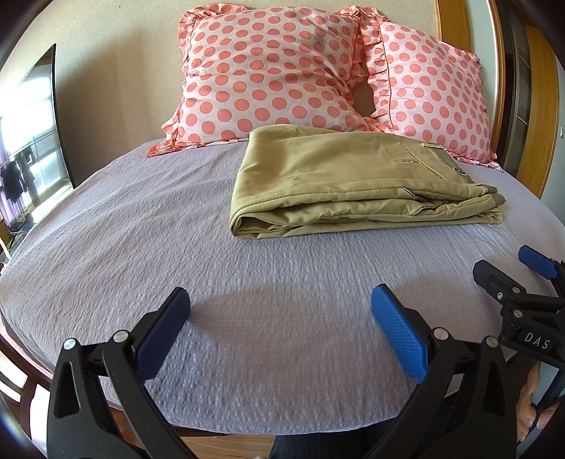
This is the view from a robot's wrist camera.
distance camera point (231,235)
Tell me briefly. Point (231,235) sits about 162 mm away.
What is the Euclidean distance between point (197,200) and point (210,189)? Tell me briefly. About 24 mm.
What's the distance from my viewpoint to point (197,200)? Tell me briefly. Approximately 204 mm.
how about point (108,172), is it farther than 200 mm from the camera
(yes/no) yes
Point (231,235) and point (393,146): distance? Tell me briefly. My estimate is 282 mm.
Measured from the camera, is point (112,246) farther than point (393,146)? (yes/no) no
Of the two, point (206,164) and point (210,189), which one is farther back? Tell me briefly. It would be point (206,164).
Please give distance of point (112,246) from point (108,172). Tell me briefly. Approximately 291 mm.
